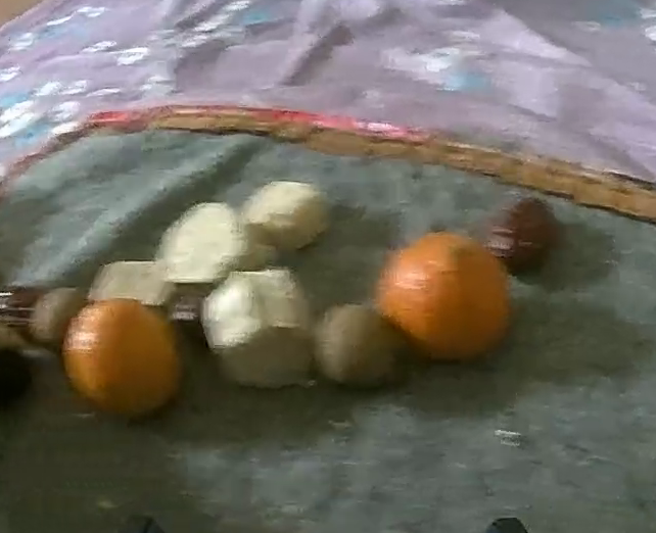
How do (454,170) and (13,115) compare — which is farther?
(13,115)

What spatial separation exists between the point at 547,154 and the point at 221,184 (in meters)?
0.126

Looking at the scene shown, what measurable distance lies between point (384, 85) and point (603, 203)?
12.7 centimetres

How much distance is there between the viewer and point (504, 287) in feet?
0.520

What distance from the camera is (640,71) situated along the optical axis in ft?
0.978

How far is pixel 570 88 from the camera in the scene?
0.861 ft

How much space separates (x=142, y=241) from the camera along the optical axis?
226 millimetres

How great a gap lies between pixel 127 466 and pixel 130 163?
0.508 feet

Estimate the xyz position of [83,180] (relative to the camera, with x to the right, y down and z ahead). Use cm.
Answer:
(-10.9, -4.2, 26.9)

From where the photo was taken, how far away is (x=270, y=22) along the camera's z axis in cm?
39.7

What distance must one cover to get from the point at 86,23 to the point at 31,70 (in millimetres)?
86

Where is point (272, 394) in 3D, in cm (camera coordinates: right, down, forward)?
(-1.5, 3.5, 17.0)

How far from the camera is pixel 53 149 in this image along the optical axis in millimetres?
298

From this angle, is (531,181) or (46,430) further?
(531,181)

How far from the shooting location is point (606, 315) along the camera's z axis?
6.88 inches

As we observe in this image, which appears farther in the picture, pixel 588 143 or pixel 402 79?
pixel 402 79

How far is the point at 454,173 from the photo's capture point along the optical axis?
0.228 m

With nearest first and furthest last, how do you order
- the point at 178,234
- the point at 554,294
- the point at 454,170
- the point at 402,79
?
the point at 554,294 < the point at 178,234 < the point at 454,170 < the point at 402,79

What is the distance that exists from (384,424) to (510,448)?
3.3cm

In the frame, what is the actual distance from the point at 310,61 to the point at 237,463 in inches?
9.41

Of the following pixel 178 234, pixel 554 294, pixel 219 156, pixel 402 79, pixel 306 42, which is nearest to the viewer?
pixel 554 294

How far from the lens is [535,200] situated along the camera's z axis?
0.641 feet

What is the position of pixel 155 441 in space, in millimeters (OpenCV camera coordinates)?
(-47, 47, 163)
